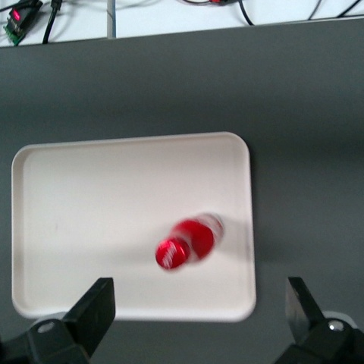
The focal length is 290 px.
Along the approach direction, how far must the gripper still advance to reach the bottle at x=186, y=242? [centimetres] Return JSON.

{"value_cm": 11.4}

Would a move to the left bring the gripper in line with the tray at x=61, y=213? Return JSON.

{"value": true}

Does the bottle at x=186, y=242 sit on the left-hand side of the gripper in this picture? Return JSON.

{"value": true}

